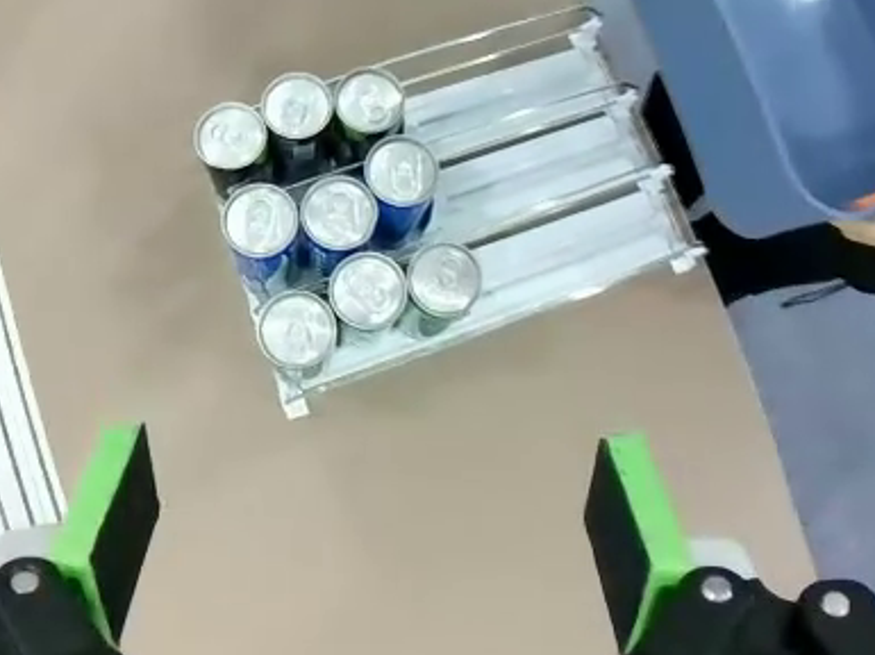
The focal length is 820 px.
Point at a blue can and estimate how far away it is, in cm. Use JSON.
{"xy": [260, 214], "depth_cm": 54.4}
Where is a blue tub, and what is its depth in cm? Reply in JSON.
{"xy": [821, 55], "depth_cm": 48.4}
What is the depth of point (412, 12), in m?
0.747
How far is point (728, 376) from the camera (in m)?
0.667
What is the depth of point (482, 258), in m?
0.683
